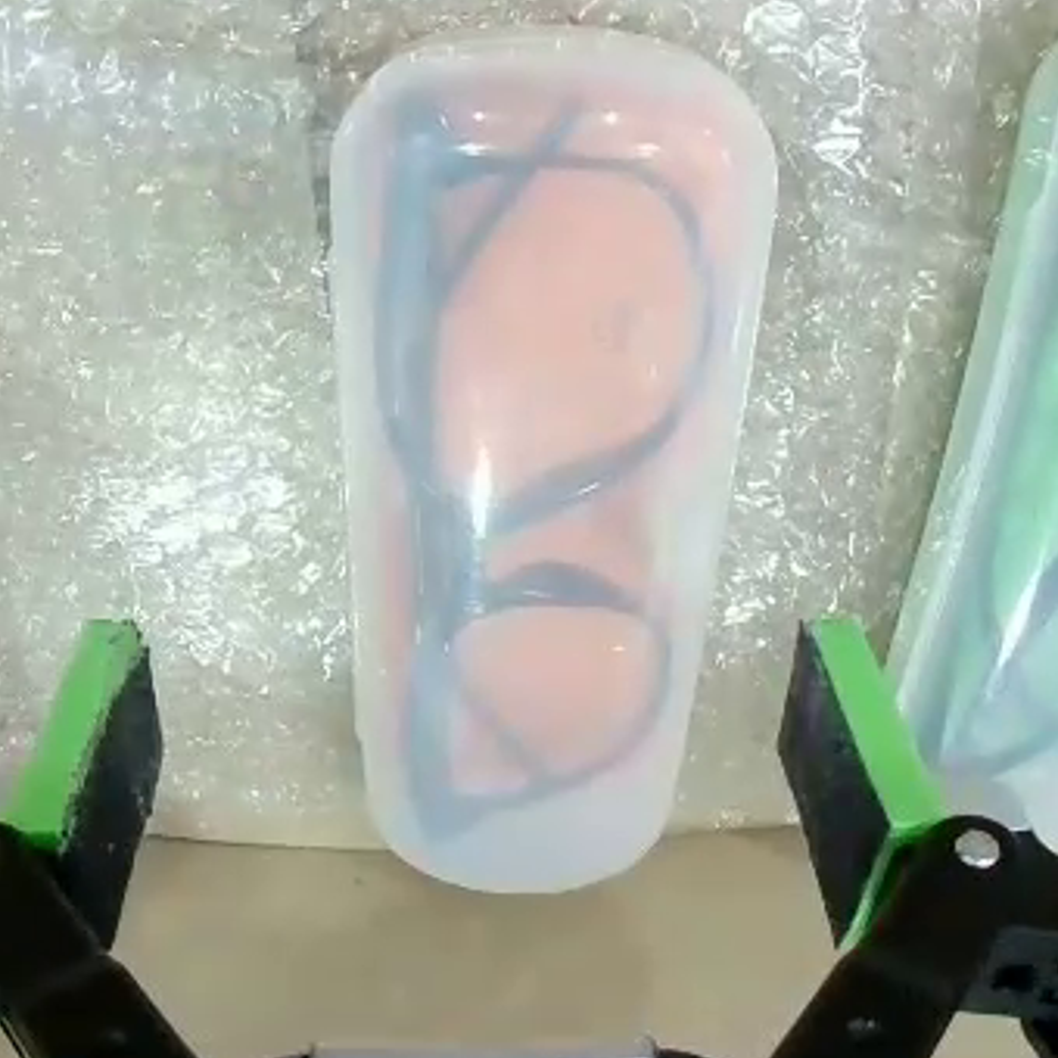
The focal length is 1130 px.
**What's the actual width across the pink case?**
~67 millimeters

**Compute the depth of the bubble wrap in camera coordinates.**
~182 millimeters

**how far away is the bubble wrap located at (17, 234) from the pink case located at (549, 514)**
~103 millimeters

